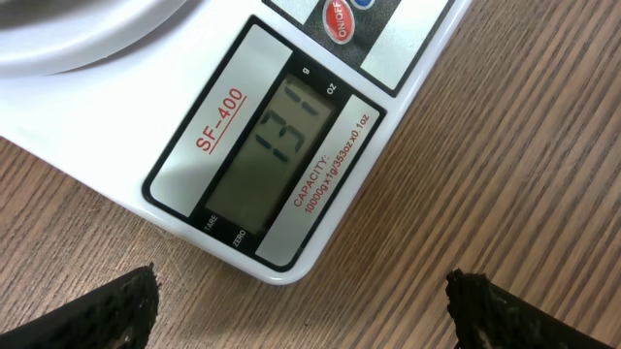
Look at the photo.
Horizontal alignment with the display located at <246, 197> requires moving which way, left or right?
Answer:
Left
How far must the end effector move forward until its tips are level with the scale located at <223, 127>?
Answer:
2.6 centimeters
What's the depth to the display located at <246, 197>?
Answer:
10.4 centimeters
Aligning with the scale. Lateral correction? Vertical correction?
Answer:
2.7 centimeters to the left / 4.2 centimeters up
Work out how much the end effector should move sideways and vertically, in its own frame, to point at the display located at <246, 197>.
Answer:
2.0 centimeters to the left / 2.0 centimeters up
